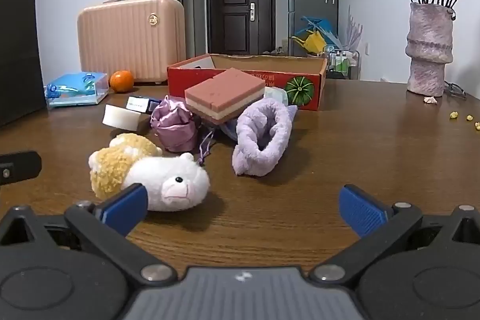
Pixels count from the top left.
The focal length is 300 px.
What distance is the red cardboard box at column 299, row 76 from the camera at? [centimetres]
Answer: Roughly 53.5 cm.
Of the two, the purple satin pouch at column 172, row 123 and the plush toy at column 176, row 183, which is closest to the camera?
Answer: The plush toy.
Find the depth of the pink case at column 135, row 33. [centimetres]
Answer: Roughly 72.2 cm.
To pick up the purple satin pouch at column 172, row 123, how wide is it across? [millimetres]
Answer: Roughly 55 mm.
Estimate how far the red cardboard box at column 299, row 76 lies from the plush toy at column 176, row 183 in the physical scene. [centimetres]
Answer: Roughly 35.8 cm.
